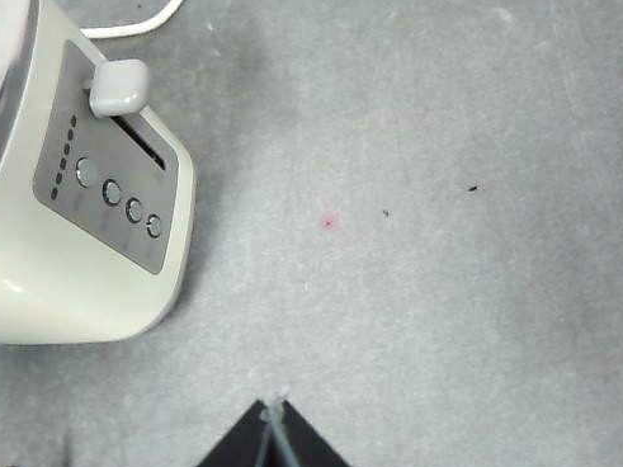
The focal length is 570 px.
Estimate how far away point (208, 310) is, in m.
0.373
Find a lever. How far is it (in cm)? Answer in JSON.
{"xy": [119, 88], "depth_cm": 26.5}
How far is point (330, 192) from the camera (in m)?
0.370
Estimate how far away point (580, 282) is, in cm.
30.7
